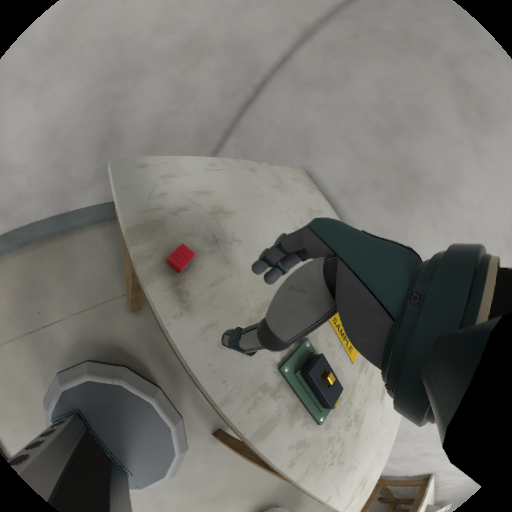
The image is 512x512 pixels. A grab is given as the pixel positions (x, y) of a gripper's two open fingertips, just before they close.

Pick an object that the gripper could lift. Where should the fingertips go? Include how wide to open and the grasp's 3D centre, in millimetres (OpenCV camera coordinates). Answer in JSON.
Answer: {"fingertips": [[166, 247], [193, 272]], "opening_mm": 45, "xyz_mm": [-91, 5, 221]}

